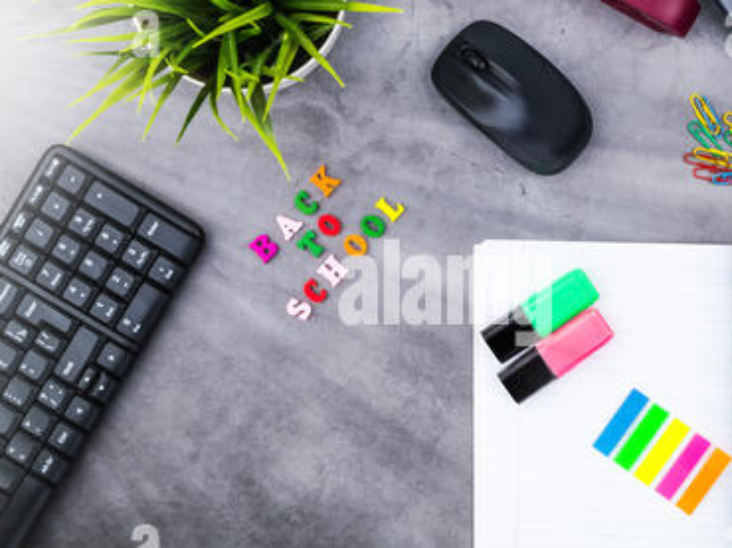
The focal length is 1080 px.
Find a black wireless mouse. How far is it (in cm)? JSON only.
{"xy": [515, 97], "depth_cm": 63.5}
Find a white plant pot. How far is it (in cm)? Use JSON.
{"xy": [303, 68], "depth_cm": 61.5}
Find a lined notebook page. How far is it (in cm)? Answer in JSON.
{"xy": [572, 412], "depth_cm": 66.7}
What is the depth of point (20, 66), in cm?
66.5
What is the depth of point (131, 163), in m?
0.665
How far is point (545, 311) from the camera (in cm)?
65.8
